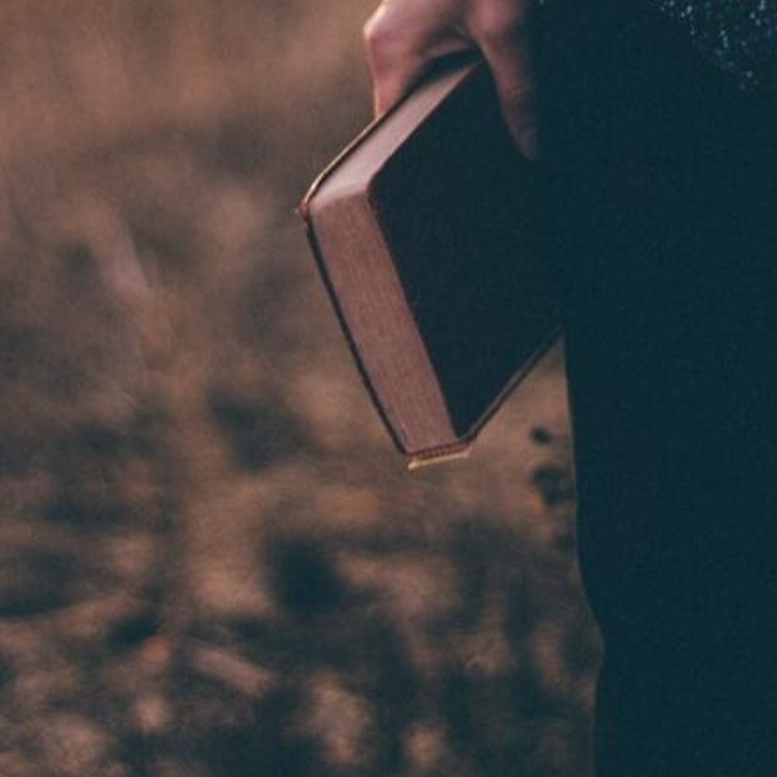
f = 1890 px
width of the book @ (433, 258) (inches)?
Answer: Roughly 4.5 in.
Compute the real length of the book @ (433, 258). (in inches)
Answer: It measures roughly 7.9 in.
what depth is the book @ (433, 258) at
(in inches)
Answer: About 37.6 in from the camera.
